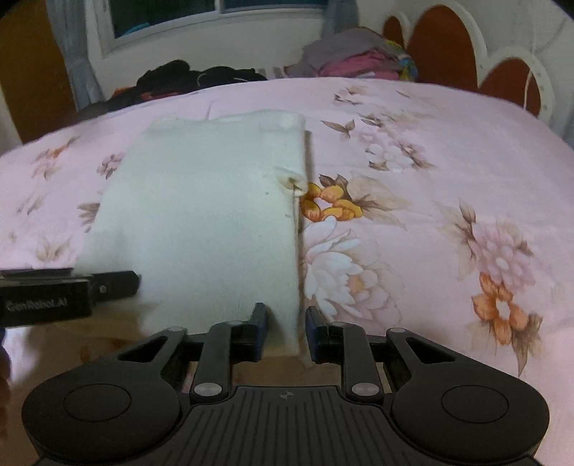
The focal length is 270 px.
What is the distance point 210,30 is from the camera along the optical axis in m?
1.31

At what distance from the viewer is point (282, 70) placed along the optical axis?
147.7cm

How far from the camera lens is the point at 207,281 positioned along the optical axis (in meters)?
0.16

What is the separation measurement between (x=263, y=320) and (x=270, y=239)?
0.08 m

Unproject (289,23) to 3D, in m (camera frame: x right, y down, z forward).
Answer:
(0.016, -1.532, 1.349)

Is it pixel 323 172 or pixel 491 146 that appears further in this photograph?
pixel 491 146

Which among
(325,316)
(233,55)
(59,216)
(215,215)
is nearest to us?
(325,316)

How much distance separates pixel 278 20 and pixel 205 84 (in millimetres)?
895

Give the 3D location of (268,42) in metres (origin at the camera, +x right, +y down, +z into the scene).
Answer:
(-0.128, -1.410, 1.433)

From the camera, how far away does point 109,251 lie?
181mm

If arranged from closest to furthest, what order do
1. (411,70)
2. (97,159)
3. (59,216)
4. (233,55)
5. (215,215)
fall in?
1. (215,215)
2. (59,216)
3. (97,159)
4. (411,70)
5. (233,55)

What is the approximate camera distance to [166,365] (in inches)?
2.54

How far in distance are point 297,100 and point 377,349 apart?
41.9 centimetres

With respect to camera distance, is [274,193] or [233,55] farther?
[233,55]

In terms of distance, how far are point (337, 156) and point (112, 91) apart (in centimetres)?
206.2

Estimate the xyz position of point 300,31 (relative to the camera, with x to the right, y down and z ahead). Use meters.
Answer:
(0.091, -1.493, 1.394)

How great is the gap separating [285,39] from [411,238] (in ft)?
6.17

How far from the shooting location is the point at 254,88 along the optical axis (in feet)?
1.44

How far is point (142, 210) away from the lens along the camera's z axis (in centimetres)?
20.2

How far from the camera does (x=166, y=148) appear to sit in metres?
0.25

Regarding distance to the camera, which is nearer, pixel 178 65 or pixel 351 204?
pixel 351 204

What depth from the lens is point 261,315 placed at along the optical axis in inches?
4.71

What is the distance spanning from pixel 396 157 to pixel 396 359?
0.28 meters
